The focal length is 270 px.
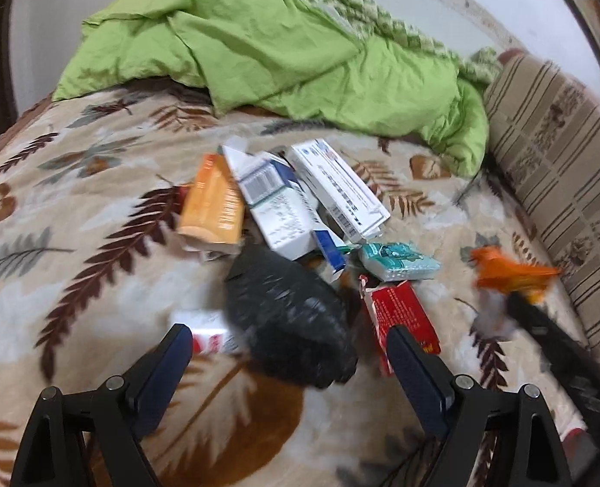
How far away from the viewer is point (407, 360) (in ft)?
0.291

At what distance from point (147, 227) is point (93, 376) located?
0.146 m

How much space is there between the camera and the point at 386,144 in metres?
0.520

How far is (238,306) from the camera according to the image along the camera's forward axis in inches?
6.02

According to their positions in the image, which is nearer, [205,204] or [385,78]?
[205,204]

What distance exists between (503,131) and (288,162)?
641 mm

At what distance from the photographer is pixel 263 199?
20.8 centimetres

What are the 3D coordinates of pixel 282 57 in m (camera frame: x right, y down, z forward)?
(-0.028, -0.334, 0.390)

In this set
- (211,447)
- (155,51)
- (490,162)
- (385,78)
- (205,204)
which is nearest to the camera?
(211,447)

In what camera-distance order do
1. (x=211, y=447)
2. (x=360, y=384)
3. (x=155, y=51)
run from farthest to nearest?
(x=155, y=51) > (x=360, y=384) > (x=211, y=447)

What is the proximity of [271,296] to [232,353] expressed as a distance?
56 millimetres

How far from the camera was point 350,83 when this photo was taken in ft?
1.575

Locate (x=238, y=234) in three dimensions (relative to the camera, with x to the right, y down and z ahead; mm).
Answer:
(-47, -7, 201)

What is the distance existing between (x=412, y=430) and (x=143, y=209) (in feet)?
1.032

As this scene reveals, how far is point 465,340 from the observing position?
0.224 meters

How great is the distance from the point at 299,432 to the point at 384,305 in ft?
0.434

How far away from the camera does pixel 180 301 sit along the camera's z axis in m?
0.186

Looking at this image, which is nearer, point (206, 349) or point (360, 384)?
point (206, 349)

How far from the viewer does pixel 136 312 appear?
16.7cm

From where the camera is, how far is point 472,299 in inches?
10.61

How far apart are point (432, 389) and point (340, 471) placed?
0.119 m

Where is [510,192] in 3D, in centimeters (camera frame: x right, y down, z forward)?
(63.2, -15.9, 60.0)
